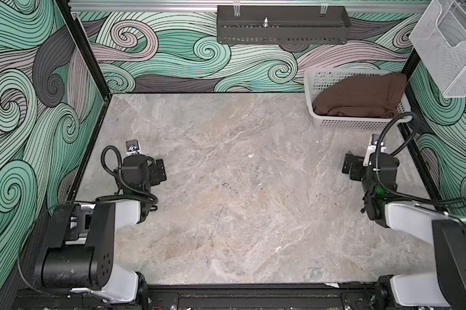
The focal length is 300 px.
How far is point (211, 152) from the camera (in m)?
1.063
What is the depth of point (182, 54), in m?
1.155
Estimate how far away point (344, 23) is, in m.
0.965
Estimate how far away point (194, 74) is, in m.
1.234
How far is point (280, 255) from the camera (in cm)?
84.0
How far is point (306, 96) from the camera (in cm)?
110.5
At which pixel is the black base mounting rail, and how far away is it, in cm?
(357, 302), 75.5 cm
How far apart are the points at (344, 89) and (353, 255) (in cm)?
63.7
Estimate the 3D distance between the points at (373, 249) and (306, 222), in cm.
19.1
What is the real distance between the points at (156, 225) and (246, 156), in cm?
36.4
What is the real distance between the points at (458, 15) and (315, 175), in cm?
64.3
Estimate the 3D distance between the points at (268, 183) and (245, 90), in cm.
45.3
